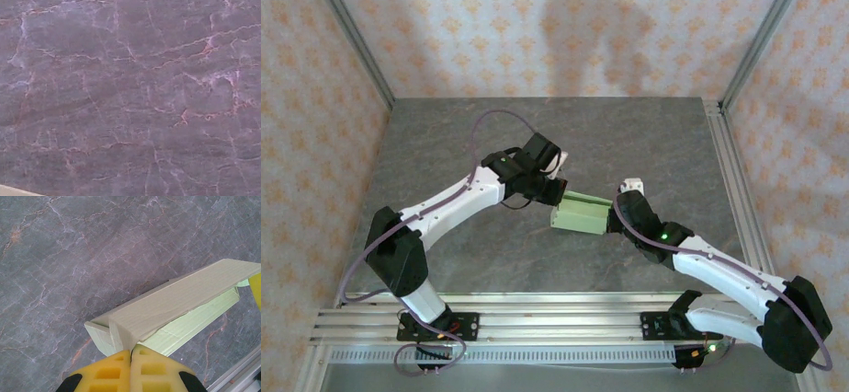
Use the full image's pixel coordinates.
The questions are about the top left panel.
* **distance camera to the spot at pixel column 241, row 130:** 23.3 centimetres
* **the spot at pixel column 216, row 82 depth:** 25.3 centimetres
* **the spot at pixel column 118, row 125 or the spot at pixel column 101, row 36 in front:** The spot at pixel column 118, row 125
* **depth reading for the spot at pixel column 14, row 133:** 25.9 centimetres
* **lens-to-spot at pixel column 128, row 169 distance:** 23.3 centimetres
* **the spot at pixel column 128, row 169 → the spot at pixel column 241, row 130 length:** 7.1 centimetres
